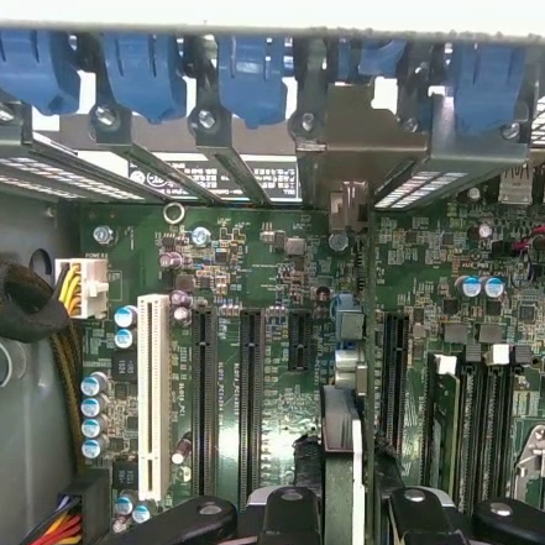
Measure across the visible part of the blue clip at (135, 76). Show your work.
Actual span ≈ 1.2 cm
Edges: (109, 82), (178, 68)
Apparent span = √((178 − 109)² + (82 − 68)²) = 70 px
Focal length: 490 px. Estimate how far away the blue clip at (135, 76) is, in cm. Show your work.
Distance = focal length × actual span / apparent span = 490 × 1.2 / 70 = 8.4 cm
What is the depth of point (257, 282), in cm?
20.8
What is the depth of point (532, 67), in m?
0.10
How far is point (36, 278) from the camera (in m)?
0.17
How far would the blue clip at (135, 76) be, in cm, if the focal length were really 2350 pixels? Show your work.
Distance = focal length × actual span / apparent span = 2350 × 1.2 / 70 = 40.3 cm
